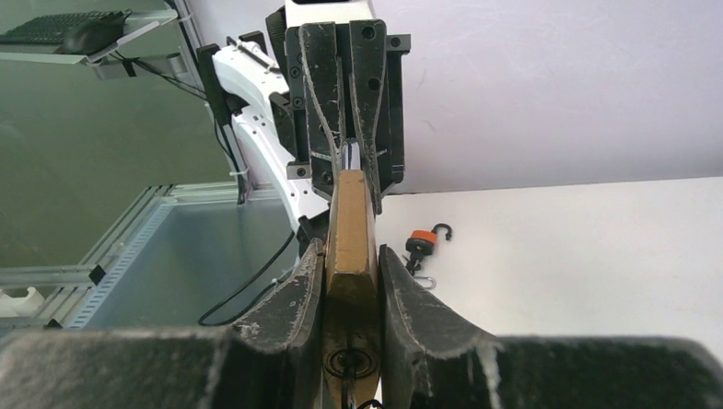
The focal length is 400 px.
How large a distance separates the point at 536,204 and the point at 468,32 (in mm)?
331

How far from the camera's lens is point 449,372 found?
41mm

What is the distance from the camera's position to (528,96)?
73.8 cm

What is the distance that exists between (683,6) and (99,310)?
107.7 centimetres

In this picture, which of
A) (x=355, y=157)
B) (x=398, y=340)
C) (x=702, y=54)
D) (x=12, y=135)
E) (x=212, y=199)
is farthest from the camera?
(x=12, y=135)

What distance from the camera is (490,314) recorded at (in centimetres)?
56.0

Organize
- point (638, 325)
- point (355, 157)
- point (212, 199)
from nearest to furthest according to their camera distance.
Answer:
1. point (355, 157)
2. point (638, 325)
3. point (212, 199)

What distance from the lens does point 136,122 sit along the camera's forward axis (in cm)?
111.9

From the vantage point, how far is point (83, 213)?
1405 millimetres

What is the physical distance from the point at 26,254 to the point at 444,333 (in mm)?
1959

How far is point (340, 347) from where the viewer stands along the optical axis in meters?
0.109

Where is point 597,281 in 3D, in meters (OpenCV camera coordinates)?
(0.347, 0.113, 0.580)

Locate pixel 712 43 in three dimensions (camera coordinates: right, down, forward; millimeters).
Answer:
(577, -264, 653)

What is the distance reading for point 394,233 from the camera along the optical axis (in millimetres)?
728

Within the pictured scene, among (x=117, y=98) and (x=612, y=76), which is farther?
(x=117, y=98)

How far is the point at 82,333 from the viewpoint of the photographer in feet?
0.114

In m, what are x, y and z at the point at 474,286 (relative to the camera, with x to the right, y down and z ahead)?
(0.172, 0.125, 0.604)

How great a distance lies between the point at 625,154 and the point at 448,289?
48.8 cm

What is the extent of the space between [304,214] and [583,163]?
60.3 cm

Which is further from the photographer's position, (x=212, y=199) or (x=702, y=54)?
(x=212, y=199)

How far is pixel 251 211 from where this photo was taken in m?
0.842

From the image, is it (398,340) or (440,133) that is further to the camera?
(440,133)

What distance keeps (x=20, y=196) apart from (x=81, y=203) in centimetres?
21.5
